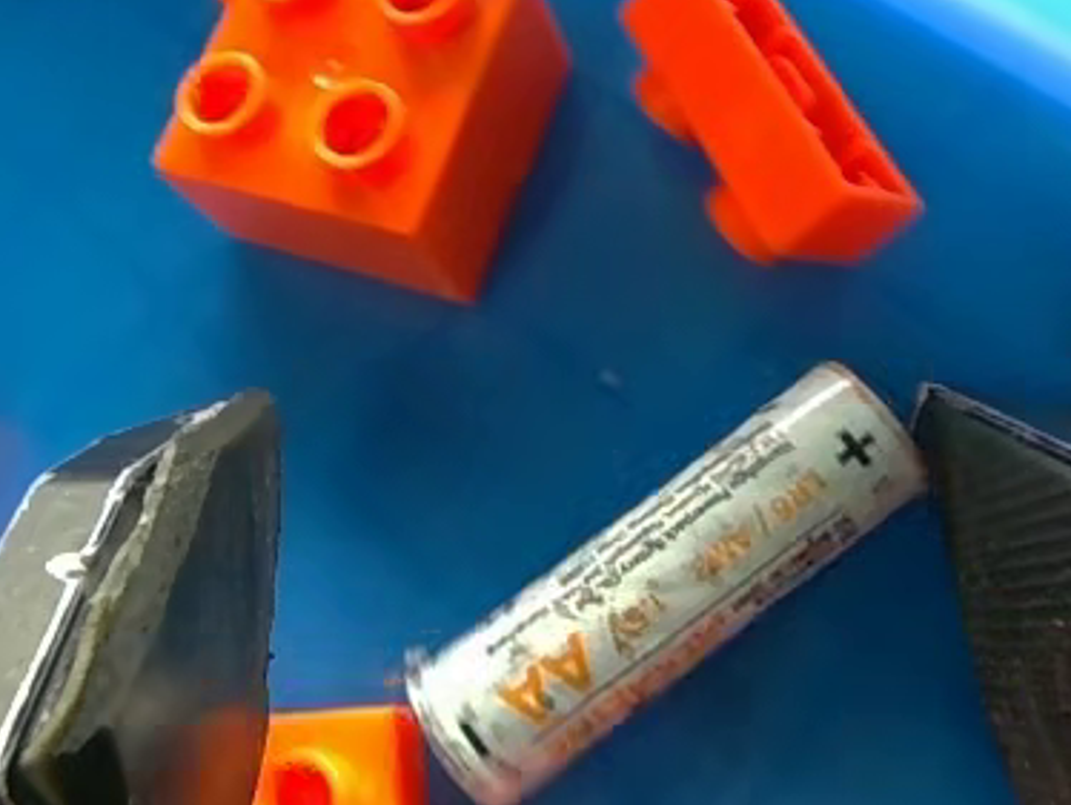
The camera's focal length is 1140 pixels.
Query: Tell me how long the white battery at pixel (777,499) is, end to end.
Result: 5.0 cm
